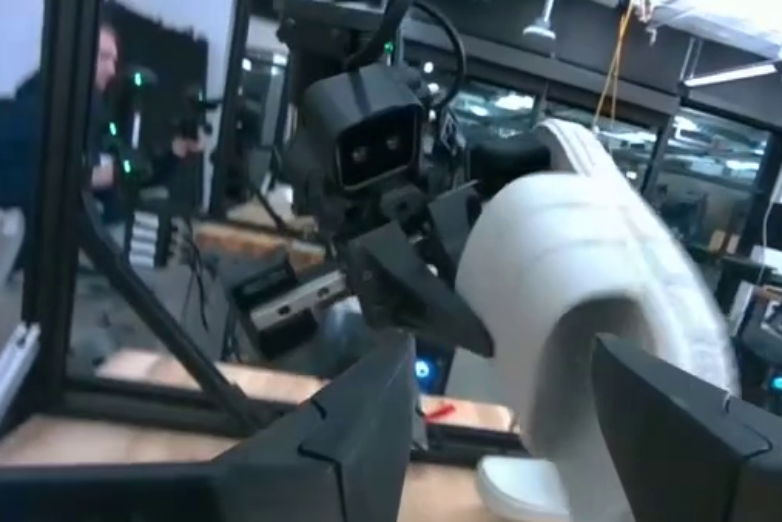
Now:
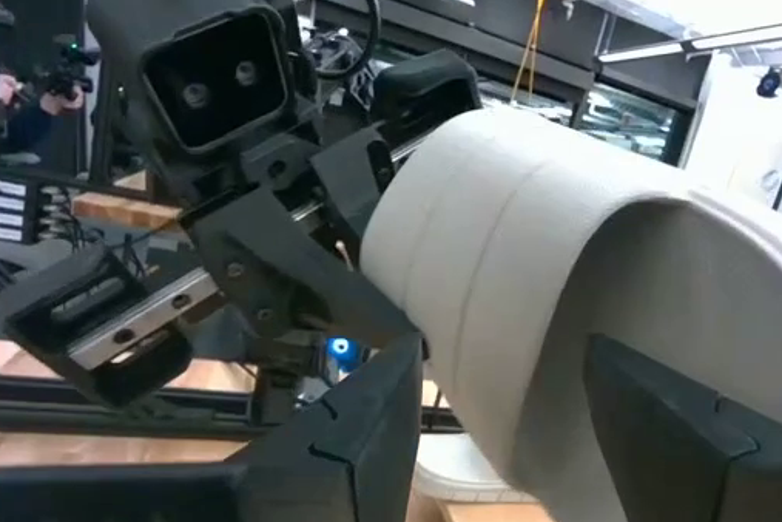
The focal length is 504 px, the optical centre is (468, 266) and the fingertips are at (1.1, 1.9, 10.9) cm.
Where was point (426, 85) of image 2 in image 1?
[512, 159]
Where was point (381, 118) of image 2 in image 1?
[475, 178]
